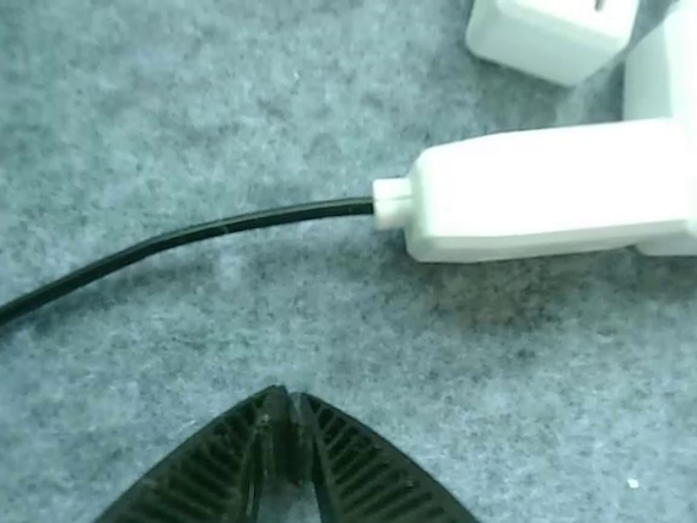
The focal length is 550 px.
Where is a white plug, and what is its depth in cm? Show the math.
Position in the image: (557, 42)
Opposite edges: (466, 42), (627, 42)
Size in pixels = 627 - 466 = 161 px
Actual size ≈ 3.3 cm
Depth = focal length · actual size / size in pixels = 550 · 3.3 / 161 = 11.3 cm
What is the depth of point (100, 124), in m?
0.12
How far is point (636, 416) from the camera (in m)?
0.13
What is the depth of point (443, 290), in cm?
12.5
